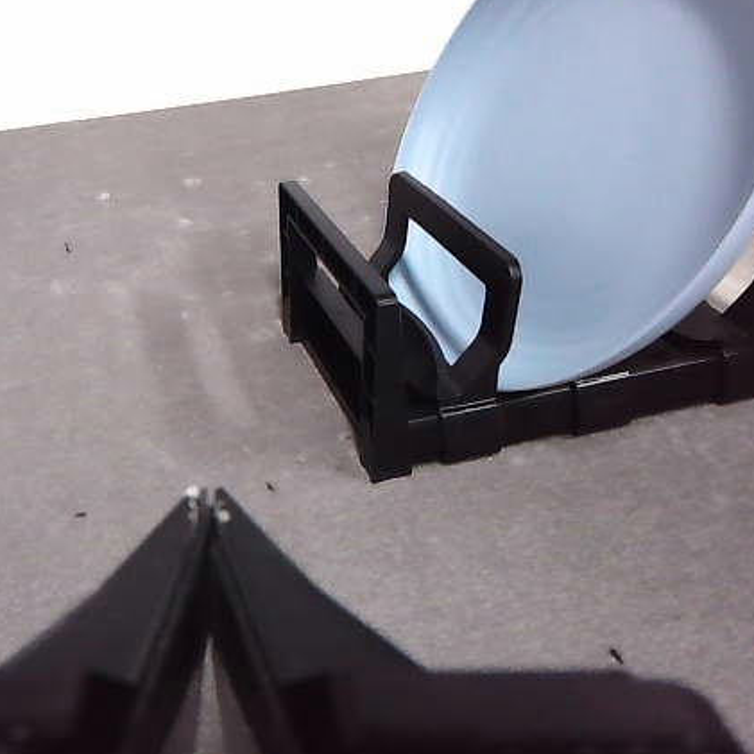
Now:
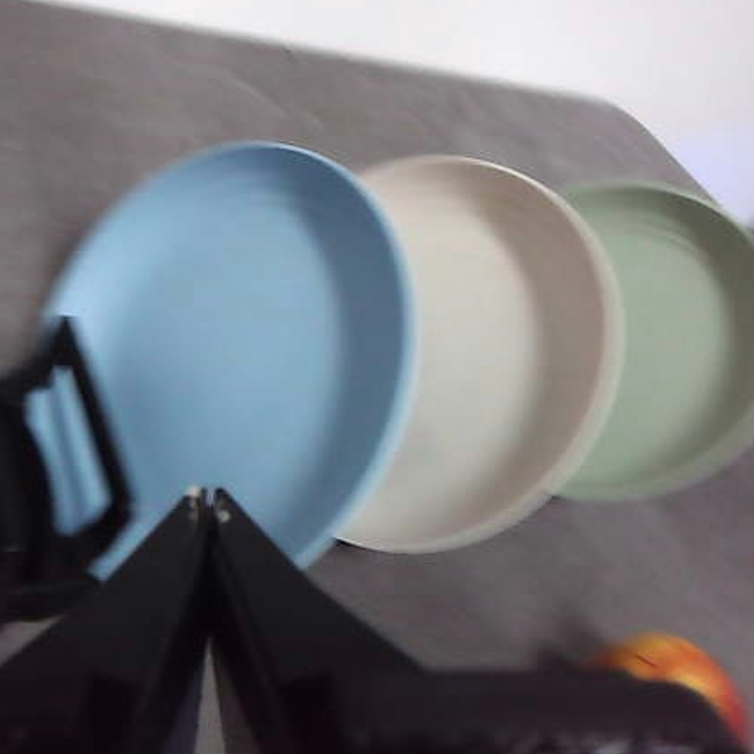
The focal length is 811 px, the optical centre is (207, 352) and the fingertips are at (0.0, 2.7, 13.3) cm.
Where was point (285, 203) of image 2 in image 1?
out of view
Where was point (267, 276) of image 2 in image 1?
[610, 43]
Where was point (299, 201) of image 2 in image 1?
out of view
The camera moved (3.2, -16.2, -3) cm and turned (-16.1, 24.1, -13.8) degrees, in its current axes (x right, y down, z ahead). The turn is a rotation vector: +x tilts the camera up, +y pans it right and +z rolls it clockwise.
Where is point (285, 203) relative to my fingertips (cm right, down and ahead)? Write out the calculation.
In image 1: out of view, so can't triangulate
Depth by eye: about 36.9 cm
Right of the camera = (x - centre x) * depth / focal length = (285 - 207) * 36.9 / 811 = 3.5 cm
Down from the camera = (y - centre y) * depth / focal length = (203 - 352) * 36.9 / 811 = -6.8 cm
Offset = (right, down, depth) - fingertips = (3.5, -6.8, 36.9) - (0.0, 2.7, 13.3) = (3.5, -9.5, 23.6) cm
Between the fingers? no
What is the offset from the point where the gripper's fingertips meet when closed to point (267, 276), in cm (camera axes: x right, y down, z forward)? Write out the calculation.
In image 1: (610, 43)
Lens distortion: small
With the camera's turn undone = (610, 43) rotated by (16.1, -24.1, 13.8) degrees = (354, -120)
Shift in y = -120 - 276 = -396 px
Pixels from centre = -120 - 352 = -472 px
Depth = (focal length * move down - pixels from centre * move ahead) / shift = (811 * (-16.2) - (-472) * (-3)) / (-396) = (-13138.2 - 1416) / (-396) = -14554.2 / (-396) = 36.8 cm
Right of the camera = (x - centre x) * depth / focal length = (267 - 207) * 36.8 / 811 = 2.7 cm
Down from the camera = (y - centre y) * depth / focal length = (276 - 352) * 36.8 / 811 = -3.4 cm
Offset = (right, down, depth) - fingertips = (2.7, -3.4, 36.8) - (0.0, 2.7, 13.3) = (2.7, -6.1, 23.5) cm
Between the fingers? no
